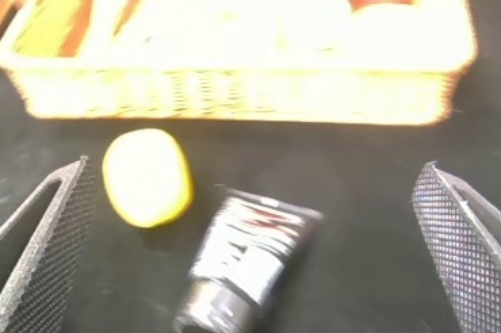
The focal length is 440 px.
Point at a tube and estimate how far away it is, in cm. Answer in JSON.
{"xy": [259, 229], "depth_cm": 31.9}
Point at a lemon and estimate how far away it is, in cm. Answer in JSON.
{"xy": [145, 168], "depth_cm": 32.6}
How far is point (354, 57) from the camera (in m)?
0.337
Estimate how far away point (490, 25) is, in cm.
44.2
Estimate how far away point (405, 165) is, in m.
0.360
